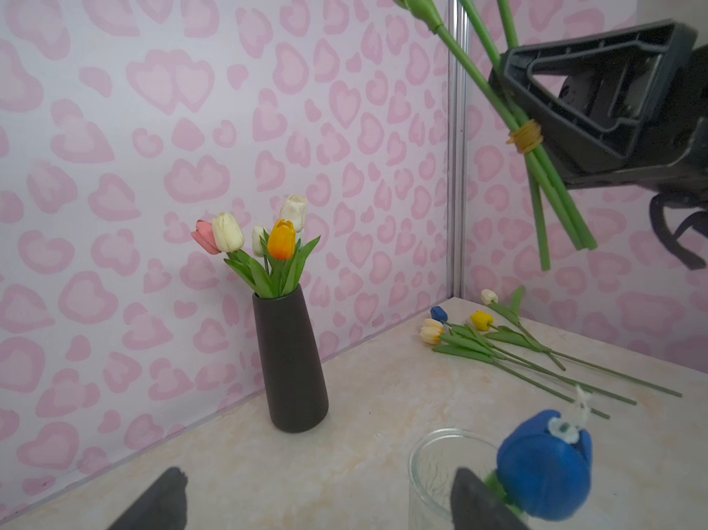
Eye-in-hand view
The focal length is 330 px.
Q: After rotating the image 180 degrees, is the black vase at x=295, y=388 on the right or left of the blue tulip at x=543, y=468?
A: right
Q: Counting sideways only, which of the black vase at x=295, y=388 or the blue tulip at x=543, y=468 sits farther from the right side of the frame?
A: the black vase
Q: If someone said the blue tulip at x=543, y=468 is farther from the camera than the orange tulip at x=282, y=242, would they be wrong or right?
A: wrong
